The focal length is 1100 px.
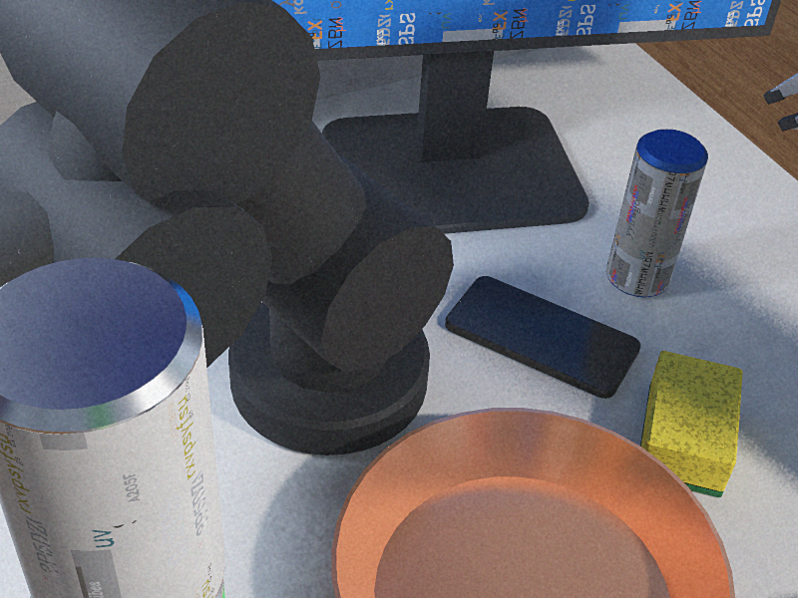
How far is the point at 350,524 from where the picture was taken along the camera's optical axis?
0.679 meters

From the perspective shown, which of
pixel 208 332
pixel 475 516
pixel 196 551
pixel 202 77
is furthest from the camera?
pixel 475 516

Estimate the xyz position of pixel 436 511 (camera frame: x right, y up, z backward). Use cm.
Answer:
(2.5, -14.1, -73.0)

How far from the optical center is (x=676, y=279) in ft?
3.002

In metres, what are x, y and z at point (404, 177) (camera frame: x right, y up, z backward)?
(0.005, 0.107, -0.979)

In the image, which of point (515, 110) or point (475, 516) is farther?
point (515, 110)

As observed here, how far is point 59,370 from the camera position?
0.952ft

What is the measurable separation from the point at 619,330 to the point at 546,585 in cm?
24.7

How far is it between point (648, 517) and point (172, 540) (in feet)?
1.503

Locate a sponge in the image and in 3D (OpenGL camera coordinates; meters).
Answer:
[694, 420], at (0.202, -0.083, -0.753)

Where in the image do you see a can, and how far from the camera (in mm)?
[655, 211], 832 mm

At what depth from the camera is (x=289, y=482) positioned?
745 mm

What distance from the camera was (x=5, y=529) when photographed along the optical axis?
0.707 m

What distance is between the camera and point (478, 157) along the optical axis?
1.005 metres

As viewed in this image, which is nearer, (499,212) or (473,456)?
(473,456)

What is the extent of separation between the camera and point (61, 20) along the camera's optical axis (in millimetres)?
500

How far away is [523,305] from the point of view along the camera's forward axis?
87.1cm

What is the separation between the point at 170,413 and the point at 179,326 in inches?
0.96

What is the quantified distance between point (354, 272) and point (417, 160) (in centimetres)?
36.6
